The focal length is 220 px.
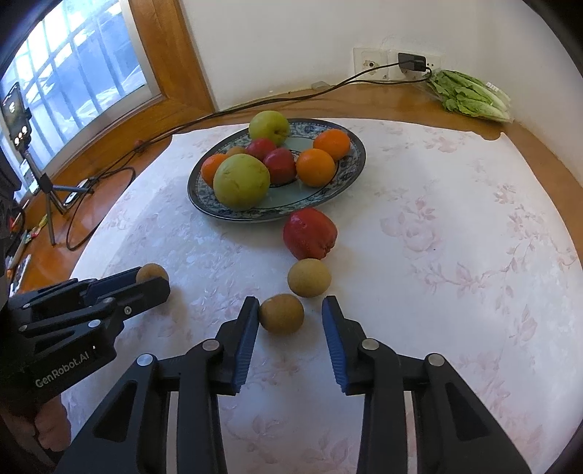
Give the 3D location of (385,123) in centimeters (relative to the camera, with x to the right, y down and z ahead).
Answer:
(12.6, -16.7, 25.9)

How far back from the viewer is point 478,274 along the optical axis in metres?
0.120

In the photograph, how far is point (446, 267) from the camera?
130 mm

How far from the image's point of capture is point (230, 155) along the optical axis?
8.06 inches

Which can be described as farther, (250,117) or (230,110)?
(230,110)

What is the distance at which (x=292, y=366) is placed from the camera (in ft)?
0.367

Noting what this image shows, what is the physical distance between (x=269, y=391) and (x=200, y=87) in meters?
0.514

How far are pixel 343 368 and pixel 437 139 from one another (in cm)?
28.8

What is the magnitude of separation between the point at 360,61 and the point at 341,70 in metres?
0.055

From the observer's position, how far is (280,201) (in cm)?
18.3

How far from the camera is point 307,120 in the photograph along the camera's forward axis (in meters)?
0.247

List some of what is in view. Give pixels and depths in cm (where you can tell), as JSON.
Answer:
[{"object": "tripod", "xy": [22, 123]}, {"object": "floral white tablecloth", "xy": [455, 226], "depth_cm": 14.7}, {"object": "wall socket", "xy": [368, 63], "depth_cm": 37.6}, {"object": "blue patterned plate", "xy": [204, 204], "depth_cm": 18.5}, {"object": "red fruit", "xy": [309, 233], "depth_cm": 13.3}]

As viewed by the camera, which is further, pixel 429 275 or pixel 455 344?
pixel 429 275

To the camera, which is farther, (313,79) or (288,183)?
(313,79)

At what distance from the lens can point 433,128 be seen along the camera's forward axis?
241 mm

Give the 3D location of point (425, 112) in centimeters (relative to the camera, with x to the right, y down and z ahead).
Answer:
(23.0, -23.3, 29.6)

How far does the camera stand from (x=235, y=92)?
0.397 metres

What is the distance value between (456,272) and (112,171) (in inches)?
24.03
